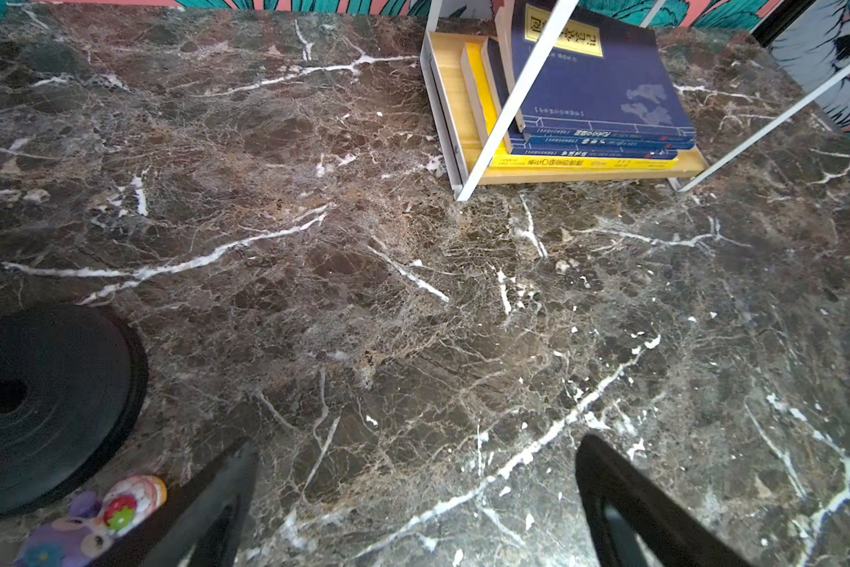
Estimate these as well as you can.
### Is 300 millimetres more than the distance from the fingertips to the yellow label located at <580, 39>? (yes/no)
no

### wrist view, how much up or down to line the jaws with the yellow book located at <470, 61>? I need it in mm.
114 millimetres up

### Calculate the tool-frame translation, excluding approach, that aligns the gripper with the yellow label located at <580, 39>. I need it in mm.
172 millimetres right / 131 millimetres up

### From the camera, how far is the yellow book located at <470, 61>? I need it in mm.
340 millimetres

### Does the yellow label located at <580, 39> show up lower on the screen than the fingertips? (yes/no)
no

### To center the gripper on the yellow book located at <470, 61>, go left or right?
right

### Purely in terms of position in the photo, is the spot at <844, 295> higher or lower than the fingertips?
higher

